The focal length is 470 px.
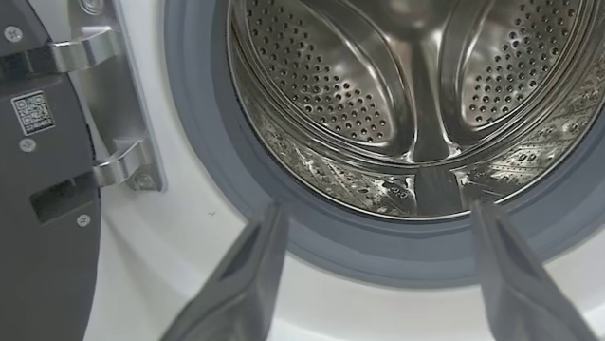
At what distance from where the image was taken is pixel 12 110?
0.883 ft

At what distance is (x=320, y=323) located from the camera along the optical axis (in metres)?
0.414

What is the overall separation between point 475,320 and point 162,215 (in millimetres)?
273

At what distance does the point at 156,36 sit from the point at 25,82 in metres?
0.078

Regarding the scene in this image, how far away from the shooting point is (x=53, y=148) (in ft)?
0.952

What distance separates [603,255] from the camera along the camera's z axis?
33.1 cm

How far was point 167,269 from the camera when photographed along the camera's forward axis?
1.292 feet

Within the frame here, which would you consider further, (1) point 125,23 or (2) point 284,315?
(2) point 284,315

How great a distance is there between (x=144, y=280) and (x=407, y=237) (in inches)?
8.63

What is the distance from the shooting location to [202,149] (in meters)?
0.348

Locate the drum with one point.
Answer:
[429, 39]

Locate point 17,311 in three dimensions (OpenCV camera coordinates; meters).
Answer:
(-0.164, 0.082, 0.296)

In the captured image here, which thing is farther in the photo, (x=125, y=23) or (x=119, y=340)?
(x=119, y=340)

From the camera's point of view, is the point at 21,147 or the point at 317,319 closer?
the point at 21,147

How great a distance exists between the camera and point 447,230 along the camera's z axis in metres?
0.411

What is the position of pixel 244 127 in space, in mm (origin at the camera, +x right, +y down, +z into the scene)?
(-44, -33, 379)

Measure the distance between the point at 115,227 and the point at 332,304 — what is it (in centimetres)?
18.1

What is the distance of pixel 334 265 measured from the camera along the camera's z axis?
37.9cm
